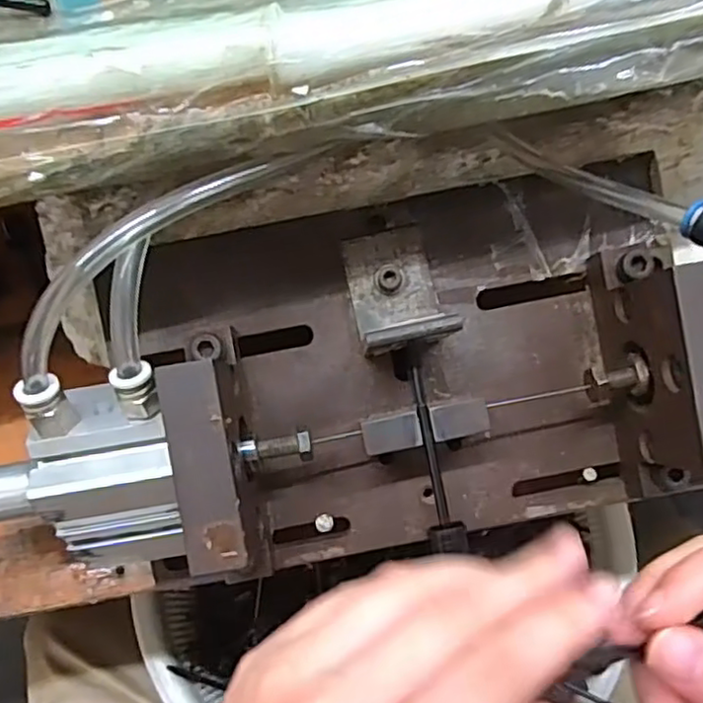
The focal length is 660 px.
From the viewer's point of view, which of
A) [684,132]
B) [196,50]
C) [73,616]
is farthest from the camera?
[73,616]

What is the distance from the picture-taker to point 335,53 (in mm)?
207

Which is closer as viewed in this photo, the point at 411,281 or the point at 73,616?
the point at 411,281

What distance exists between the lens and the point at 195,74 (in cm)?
20.4

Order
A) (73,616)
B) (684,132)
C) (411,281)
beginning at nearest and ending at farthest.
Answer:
(411,281)
(684,132)
(73,616)

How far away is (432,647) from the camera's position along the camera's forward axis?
0.525 ft

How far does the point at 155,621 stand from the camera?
460 millimetres

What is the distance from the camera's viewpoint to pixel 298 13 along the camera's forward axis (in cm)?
20.4

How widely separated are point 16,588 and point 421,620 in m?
0.224

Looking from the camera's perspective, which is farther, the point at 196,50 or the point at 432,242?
the point at 432,242

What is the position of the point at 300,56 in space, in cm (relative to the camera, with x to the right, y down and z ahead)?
(-1.5, -8.6, 20.6)

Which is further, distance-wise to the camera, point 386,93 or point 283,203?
point 283,203

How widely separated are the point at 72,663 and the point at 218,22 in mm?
434

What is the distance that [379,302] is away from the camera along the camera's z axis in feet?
0.938

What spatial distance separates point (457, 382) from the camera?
29.0 cm

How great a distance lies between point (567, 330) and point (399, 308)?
0.243 ft

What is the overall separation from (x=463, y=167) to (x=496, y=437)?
12.4 cm

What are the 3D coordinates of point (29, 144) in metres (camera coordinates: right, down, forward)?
(-0.098, -0.062, 0.211)

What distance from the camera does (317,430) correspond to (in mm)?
286

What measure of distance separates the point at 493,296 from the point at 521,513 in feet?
0.313

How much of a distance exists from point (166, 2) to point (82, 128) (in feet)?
0.171

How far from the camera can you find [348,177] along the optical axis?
1.016ft

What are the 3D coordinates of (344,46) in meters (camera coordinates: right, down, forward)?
(-0.002, -0.089, 0.207)
